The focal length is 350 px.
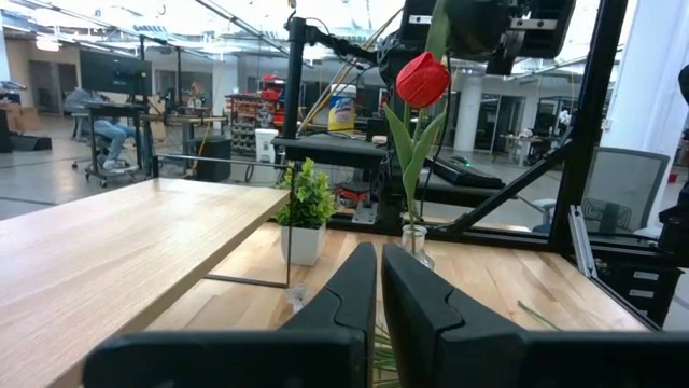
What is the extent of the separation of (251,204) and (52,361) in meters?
0.275

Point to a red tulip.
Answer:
(422, 78)

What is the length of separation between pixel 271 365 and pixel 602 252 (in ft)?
3.060

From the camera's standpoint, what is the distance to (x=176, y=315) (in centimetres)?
44.2

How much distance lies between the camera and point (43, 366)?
6.10 inches

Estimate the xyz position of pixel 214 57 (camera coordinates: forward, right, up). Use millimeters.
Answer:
(4161, -1596, 1683)

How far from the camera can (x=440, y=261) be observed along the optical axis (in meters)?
0.680

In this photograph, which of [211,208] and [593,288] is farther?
[593,288]

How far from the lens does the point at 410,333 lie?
0.240ft

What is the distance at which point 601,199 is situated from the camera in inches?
62.65

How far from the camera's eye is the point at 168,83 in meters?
4.233

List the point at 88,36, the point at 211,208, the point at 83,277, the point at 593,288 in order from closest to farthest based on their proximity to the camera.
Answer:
the point at 83,277 < the point at 211,208 < the point at 593,288 < the point at 88,36

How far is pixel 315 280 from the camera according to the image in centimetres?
56.4

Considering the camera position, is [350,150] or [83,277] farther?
[350,150]

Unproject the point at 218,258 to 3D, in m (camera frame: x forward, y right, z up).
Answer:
(0.280, -0.104, -0.048)

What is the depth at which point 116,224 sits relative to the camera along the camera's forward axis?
1.079 feet

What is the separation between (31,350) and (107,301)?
45 mm

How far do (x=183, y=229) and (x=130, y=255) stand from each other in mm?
66
